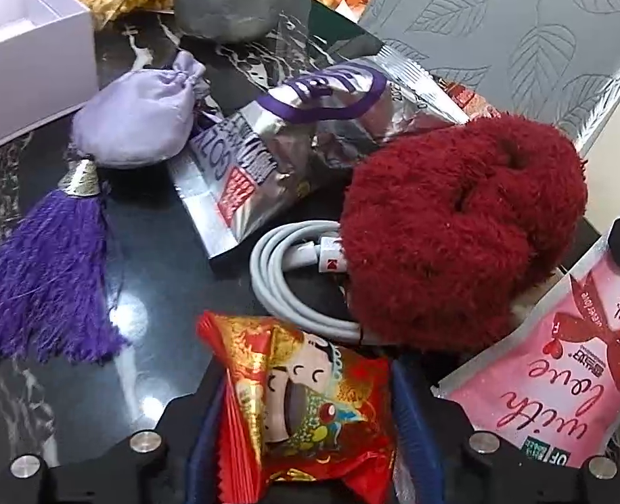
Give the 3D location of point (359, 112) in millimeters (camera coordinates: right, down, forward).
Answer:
(19, -54, 154)

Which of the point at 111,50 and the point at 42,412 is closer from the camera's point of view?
the point at 42,412

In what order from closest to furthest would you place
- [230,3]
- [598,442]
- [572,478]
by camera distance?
1. [572,478]
2. [598,442]
3. [230,3]

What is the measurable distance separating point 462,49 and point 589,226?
36.5 centimetres

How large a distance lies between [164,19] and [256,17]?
0.332ft

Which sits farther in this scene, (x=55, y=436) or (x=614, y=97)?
(x=614, y=97)

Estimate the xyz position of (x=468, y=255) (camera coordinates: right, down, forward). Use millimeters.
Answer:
(42, 1, 105)

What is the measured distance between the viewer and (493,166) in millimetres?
129

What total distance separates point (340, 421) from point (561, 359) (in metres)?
0.070

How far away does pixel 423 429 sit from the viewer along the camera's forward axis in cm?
8.3

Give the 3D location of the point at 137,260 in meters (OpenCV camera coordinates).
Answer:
(-0.066, 0.003, 0.149)

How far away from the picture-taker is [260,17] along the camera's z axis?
0.837 ft

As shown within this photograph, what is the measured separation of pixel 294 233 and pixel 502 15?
485mm

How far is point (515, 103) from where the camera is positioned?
1.445 feet

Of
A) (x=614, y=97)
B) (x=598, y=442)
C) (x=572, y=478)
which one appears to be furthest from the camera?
(x=614, y=97)

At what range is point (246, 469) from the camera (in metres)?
0.083

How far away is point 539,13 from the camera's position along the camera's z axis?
1.315ft

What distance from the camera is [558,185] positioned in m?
0.121

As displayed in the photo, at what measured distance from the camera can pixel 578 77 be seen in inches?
14.88

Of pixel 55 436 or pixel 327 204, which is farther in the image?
pixel 327 204

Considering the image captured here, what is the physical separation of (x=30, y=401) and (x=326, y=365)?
9.8cm

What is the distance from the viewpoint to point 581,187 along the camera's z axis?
0.405ft

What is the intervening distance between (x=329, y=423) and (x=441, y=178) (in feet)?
0.256
